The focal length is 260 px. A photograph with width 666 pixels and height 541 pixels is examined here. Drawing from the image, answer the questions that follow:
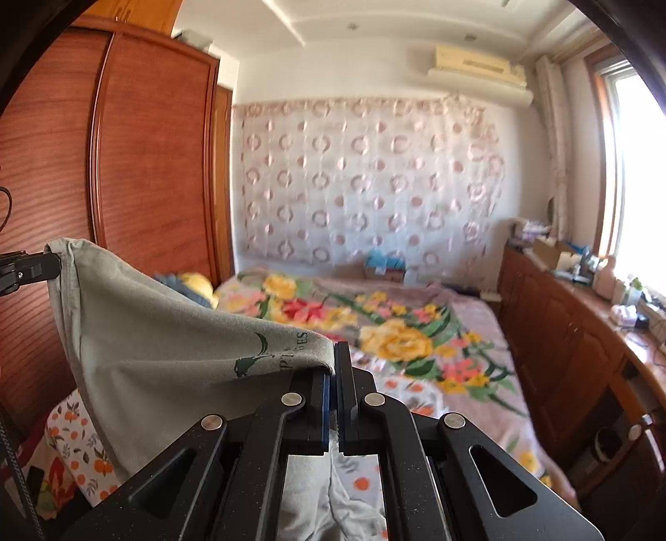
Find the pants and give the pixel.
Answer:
(166, 354)

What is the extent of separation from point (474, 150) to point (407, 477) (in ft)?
7.16

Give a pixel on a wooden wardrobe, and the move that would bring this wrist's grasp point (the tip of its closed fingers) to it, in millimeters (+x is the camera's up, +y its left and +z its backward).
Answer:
[124, 166], offset (499, 823, -571)

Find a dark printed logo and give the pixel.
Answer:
[266, 354]

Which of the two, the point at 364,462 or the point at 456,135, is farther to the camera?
the point at 456,135

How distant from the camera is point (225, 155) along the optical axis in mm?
1968

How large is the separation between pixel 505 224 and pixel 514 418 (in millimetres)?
1705

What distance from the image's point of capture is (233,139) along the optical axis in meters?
2.02

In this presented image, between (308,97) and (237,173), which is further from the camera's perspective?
(237,173)

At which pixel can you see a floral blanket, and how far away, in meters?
(396,333), 1.063 meters

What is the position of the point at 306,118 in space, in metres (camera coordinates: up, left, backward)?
(1.361, 0.205, -1.827)

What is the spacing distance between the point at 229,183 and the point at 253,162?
310 mm

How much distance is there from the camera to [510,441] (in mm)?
488

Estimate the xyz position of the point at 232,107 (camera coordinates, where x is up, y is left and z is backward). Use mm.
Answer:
(1654, 926, -1894)

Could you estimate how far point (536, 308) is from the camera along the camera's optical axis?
124.0cm

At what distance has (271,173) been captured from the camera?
2.06 m

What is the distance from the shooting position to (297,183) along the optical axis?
80.40 inches

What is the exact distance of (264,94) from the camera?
182.6cm

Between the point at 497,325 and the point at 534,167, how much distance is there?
4.929 feet

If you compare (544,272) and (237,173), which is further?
(237,173)

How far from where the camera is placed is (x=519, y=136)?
1.43m
